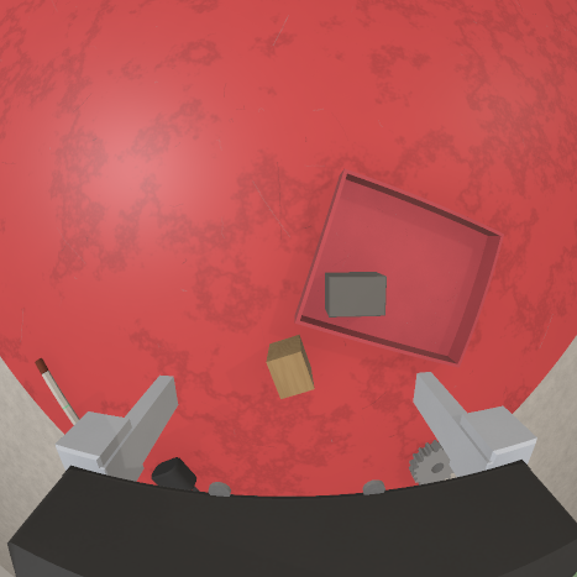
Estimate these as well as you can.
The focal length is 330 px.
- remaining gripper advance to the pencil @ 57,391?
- 103mm
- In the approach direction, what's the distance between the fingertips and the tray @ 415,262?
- 114mm
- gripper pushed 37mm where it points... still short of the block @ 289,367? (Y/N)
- Y
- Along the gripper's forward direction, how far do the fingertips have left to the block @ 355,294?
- 84mm
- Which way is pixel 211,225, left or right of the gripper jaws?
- left
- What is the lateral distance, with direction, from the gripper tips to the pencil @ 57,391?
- left: 226mm
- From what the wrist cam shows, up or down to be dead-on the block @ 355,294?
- up
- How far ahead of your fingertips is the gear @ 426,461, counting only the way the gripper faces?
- 96mm
